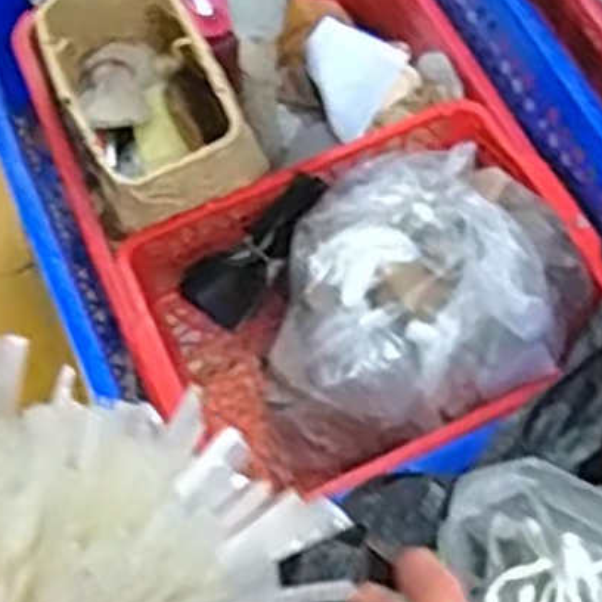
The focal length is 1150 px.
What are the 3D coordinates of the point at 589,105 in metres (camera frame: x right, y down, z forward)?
(0.258, -0.175, 1.026)

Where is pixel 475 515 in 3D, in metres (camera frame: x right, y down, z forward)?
(0.099, 0.121, 0.674)

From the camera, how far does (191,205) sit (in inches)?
42.70

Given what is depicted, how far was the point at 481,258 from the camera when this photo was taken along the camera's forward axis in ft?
3.197

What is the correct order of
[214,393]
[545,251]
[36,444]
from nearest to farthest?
[36,444] < [545,251] < [214,393]

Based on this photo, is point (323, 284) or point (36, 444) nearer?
point (36, 444)

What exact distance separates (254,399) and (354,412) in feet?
0.402

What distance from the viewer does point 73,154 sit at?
1.087 m

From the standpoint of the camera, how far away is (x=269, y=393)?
104.8 cm

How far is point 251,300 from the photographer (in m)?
1.130

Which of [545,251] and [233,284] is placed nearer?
[545,251]

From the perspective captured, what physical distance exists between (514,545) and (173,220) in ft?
1.696

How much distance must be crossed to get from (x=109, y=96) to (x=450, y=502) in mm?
647

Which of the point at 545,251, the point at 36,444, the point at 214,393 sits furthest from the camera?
the point at 214,393

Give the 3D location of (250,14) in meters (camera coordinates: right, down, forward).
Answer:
(-0.043, -0.245, 0.964)

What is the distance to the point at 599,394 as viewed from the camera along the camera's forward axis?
0.704 meters

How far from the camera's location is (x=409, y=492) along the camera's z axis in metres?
0.699

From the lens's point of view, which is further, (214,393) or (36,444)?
(214,393)

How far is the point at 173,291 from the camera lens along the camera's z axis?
1.146 metres

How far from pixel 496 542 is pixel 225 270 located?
0.521m

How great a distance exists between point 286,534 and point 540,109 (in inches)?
31.18

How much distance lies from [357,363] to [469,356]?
9.7cm

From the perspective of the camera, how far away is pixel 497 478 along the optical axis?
675mm
